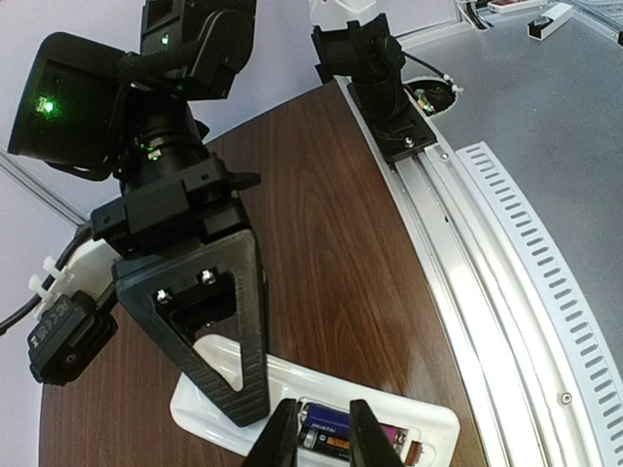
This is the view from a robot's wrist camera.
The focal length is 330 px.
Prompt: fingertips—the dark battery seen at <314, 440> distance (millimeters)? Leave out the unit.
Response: 40

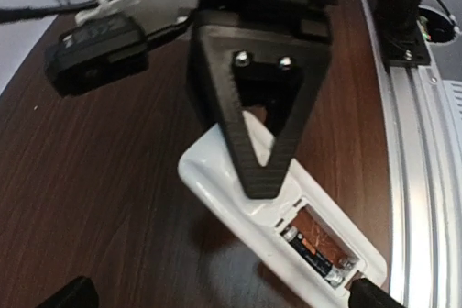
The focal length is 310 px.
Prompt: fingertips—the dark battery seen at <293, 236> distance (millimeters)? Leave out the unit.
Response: 62

